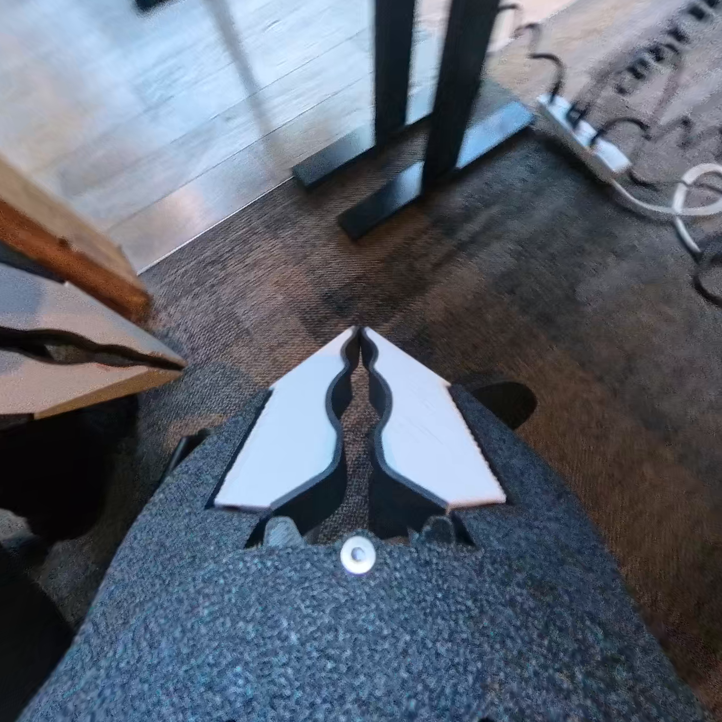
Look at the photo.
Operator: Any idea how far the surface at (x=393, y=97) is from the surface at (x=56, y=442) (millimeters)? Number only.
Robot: 934
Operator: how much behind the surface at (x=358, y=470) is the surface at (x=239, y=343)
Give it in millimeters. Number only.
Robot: 89
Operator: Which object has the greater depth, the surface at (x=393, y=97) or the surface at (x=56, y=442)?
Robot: surface at (x=393, y=97)
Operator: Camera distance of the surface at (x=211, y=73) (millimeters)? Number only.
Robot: 907
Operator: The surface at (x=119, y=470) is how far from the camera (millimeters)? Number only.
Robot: 603
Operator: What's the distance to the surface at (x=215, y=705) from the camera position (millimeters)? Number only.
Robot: 37
